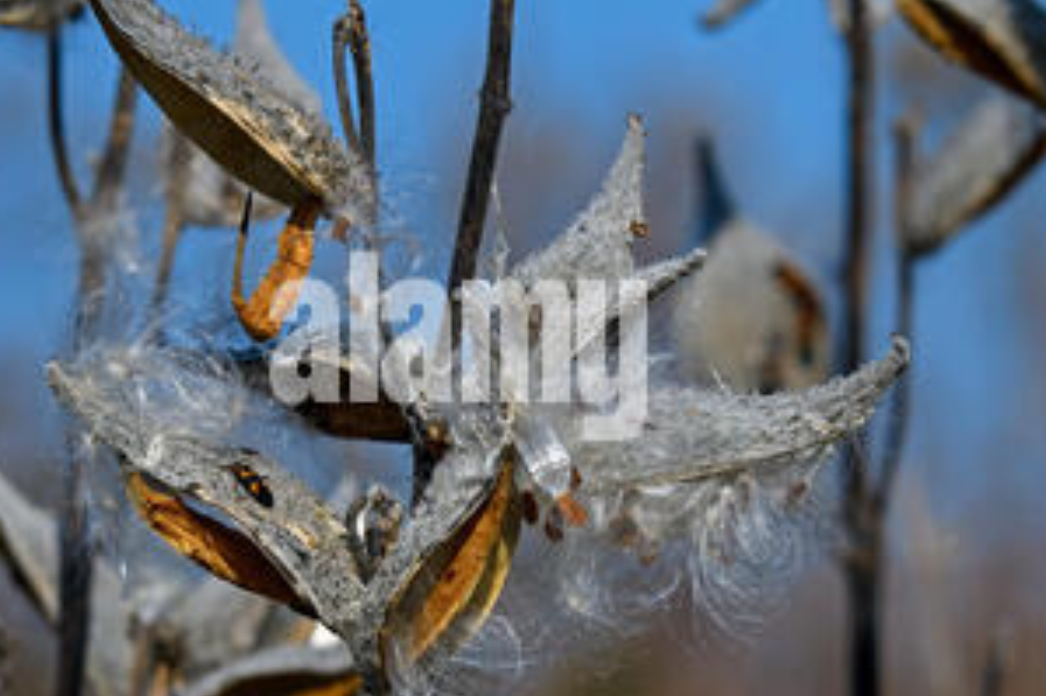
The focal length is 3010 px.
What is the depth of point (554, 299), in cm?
62.9
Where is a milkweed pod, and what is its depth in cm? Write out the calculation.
Location: (739, 431)
Edges: (582, 470), (904, 368)
Apparent size = sqrt((904 - 582)**2 + (470 - 368)**2) = 338 px
Real size ~ 7.0 cm
Distance from the camera = focal length * real size / apparent size = 3010 * 7.0 / 338 = 62.3 cm
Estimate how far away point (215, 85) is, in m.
0.62
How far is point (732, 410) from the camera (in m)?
0.63
